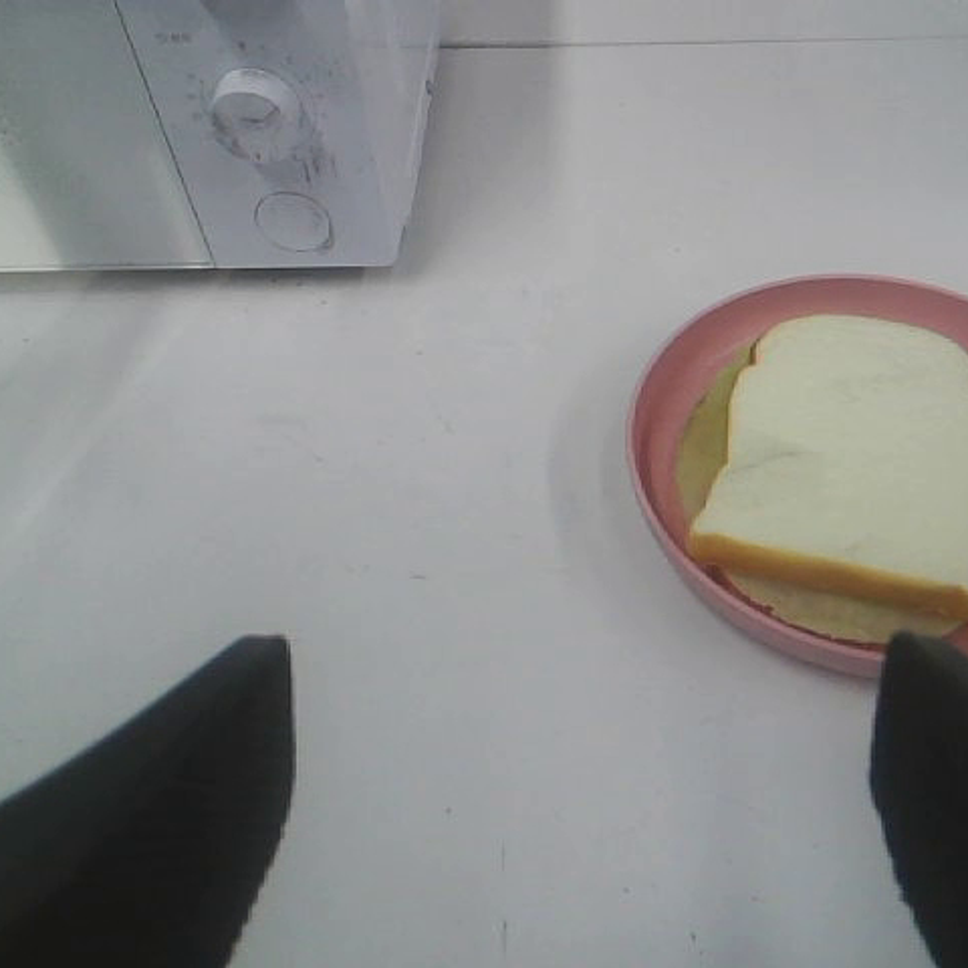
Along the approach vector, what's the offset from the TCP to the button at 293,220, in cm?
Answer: About 40.3 centimeters
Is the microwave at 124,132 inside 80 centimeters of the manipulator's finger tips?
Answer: Yes
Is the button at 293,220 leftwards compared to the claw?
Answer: Yes
